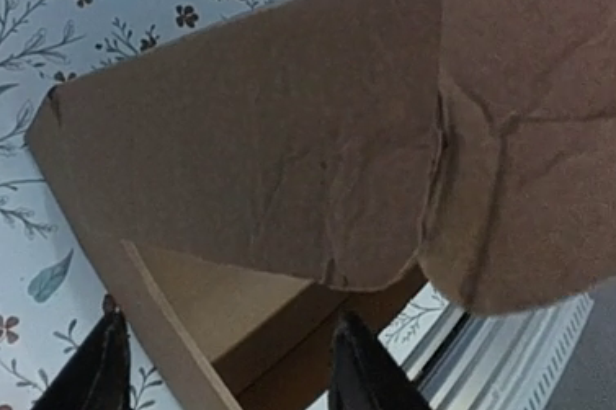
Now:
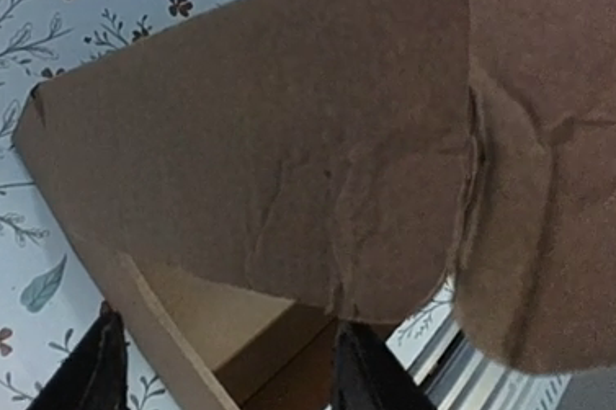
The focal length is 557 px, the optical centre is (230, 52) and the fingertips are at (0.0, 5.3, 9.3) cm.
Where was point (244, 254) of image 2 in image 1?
[248, 237]
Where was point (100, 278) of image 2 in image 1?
[104, 271]
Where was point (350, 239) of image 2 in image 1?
[341, 220]
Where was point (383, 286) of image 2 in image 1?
[367, 258]
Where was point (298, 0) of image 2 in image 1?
[299, 17]
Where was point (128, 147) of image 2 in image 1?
[143, 144]
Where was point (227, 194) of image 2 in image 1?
[235, 184]
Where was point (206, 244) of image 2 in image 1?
[214, 229]
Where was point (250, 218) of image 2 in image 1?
[255, 205]
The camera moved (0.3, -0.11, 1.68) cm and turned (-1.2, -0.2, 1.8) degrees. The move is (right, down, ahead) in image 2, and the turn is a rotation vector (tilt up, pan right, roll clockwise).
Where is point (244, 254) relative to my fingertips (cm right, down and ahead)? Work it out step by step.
Match in image 1: (248, 237)
Lens distortion: small
Without the rotation = (248, 237) rotated by (1.2, 0.2, -1.8) degrees = (255, 223)
Disparity in y = 223 − 254 = -31 px
Pixels from centre = 223 − 52 = 171 px
Depth = (focal length × move down − pixels from centre × move ahead) / disparity = (557 × (-0.11) − 171 × 1.68) / (-31) = (-61.27 − 287.28) / (-31) = -348.55 / (-31) = 11.2 cm
Right of the camera = (x − centre x) × depth / focal length = (244 − 230) × 11.2 / 557 = 0.3 cm
Down from the camera = (y − centre y) × depth / focal length = (254 − 52) × 11.2 / 557 = 4.1 cm
From the fingertips = (right, down, depth) − fingertips = (0.3, 4.1, 11.2) − (0.0, 5.3, 9.3) = (0.3, -1.2, 1.9) cm
Between the fingers? no
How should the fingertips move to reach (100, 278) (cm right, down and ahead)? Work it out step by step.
Match in image 1: (104, 271)
Lens distortion: large, but it has little effect on this depth
Without the rotation = (104, 271) rotated by (1.2, 0.2, -1.8) degrees = (114, 261)
Disparity in y = 261 − 278 = -17 px
Pixels from centre = 261 − 52 = 209 px
Depth = (focal length × move down − pixels from centre × move ahead) / disparity = (557 × (-0.11) − 209 × 1.68) / (-17) = (-61.27 − 351.12) / (-17) = -412.39 / (-17) = 24.3 cm
Right of the camera ≈ -6.1 cm
Down from the camera ≈ 10.6 cm
From the fingertips = (right, down, depth) − fingertips = (-6.1, 10.6, 24.3) − (0.0, 5.3, 9.3) = (-6.1, 5.3, 15.0) cm
Between the fingers? no
